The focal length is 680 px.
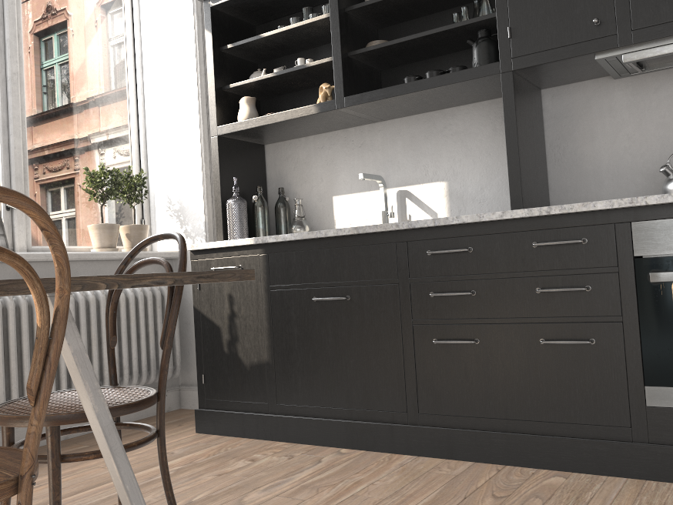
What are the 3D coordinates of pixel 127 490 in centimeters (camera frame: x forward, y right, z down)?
(158, -49, 55)

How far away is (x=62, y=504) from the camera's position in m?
2.41

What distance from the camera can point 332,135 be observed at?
12.2 feet

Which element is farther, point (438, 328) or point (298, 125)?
point (298, 125)

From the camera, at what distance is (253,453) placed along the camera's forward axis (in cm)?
296

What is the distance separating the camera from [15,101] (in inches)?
140

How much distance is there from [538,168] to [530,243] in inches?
22.7

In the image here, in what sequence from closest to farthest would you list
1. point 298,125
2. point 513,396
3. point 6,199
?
1. point 6,199
2. point 513,396
3. point 298,125

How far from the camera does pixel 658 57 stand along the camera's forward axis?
2.52m

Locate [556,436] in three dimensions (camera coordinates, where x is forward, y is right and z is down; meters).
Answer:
(2.48, 0.79, 0.66)

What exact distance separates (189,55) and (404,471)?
278cm

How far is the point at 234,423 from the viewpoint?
329 centimetres

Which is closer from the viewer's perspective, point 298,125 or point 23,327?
point 23,327

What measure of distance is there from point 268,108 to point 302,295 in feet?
4.39

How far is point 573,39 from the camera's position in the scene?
2635mm

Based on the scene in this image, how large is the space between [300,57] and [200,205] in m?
1.05

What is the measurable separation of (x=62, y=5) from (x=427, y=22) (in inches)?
83.7

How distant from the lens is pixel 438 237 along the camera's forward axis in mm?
2727

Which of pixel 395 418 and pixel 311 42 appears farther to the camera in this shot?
pixel 311 42

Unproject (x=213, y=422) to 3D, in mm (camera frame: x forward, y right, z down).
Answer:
(3363, -605, 836)

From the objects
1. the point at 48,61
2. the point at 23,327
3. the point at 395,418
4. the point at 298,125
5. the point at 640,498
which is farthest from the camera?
the point at 48,61

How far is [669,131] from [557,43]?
619 mm

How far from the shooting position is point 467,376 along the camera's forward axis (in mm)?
2668
